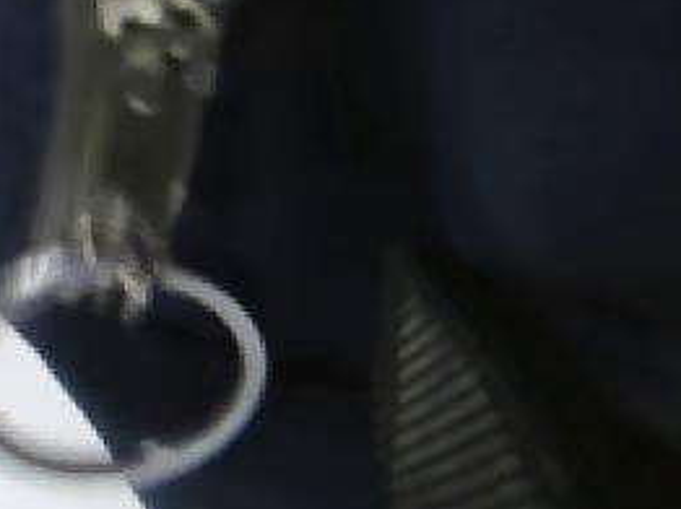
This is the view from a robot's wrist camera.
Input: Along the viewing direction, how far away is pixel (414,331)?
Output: Roughly 10.9 cm from the viewpoint.
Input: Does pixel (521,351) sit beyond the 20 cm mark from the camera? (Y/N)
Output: N
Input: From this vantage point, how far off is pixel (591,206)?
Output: 10.4 cm from the camera.
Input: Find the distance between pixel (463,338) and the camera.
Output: Estimated at 10.1 cm.
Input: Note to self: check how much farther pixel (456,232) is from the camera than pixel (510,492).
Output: Estimated 2.5 cm.
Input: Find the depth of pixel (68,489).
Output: 22.0 cm.
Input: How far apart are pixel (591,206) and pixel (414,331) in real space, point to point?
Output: They're about 1.8 cm apart.
